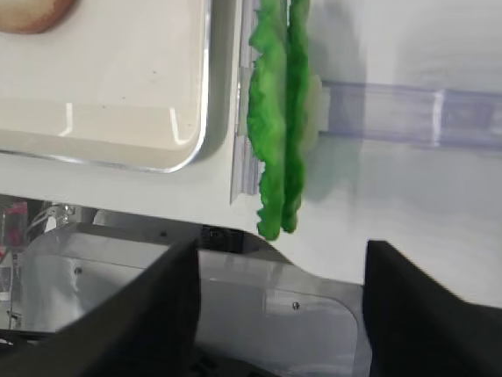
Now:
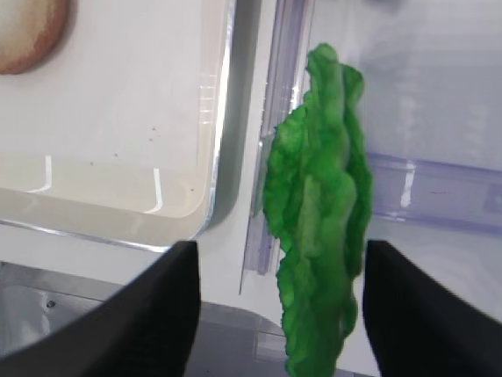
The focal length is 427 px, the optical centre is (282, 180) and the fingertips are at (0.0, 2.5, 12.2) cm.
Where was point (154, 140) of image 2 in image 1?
[155, 81]
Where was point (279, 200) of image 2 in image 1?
[259, 124]
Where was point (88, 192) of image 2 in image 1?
[103, 133]
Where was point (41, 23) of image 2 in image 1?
out of view
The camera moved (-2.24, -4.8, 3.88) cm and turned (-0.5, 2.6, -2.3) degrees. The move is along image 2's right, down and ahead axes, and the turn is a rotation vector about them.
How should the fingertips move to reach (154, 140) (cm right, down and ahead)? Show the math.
Same point in image 1: (155, 81)
Lens distortion: small
With the camera's turn undone = (155, 81) rotated by (0.5, -2.6, 2.3) degrees = (138, 70)
Shift in y = 70 − 140 = -70 px
Pixels from centre = 70 − 180 = -110 px
Depth = (focal length × move down − pixels from centre × move ahead) ÷ shift = (427 × (-4.8) − (-110) × 3.88) ÷ (-70) = (-2049.6 − (-426.8)) ÷ (-70) = -1622.8 ÷ (-70) = 23.2 cm
Right of the camera = (x − centre x) × depth ÷ focal length = (154 − 282) × 23.2 ÷ 427 = -7.0 cm
Down from the camera = (y − centre y) × depth ÷ focal length = (140 − 180) × 23.2 ÷ 427 = -2.2 cm
From the fingertips = (right, down, depth) − fingertips = (-7.0, -2.2, 23.2) − (0.0, 2.5, 12.2) = (-7.0, -4.7, 11.0) cm
Is that point where the fingertips would close? no
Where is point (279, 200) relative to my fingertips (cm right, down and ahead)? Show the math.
Same point in image 1: (259, 124)
Lens distortion: small
With the camera's turn undone = (259, 124) rotated by (0.5, -2.6, 2.3) degrees = (242, 119)
Shift in y = 119 − 200 = -81 px
Pixels from centre = 119 − 180 = -61 px
Depth = (focal length × move down − pixels from centre × move ahead) ÷ shift = (427 × (-4.8) − (-61) × 3.88) ÷ (-81) = (-2049.6 − (-236.68)) ÷ (-81) = -1812.92 ÷ (-81) = 22.4 cm
Right of the camera = (x − centre x) × depth ÷ focal length = (279 − 282) × 22.4 ÷ 427 = -0.2 cm
Down from the camera = (y − centre y) × depth ÷ focal length = (200 − 180) × 22.4 ÷ 427 = 1.0 cm
From the fingertips = (right, down, depth) − fingertips = (-0.2, 1.0, 22.4) − (0.0, 2.5, 12.2) = (-0.2, -1.5, 10.2) cm
Is that point where the fingertips would close? no
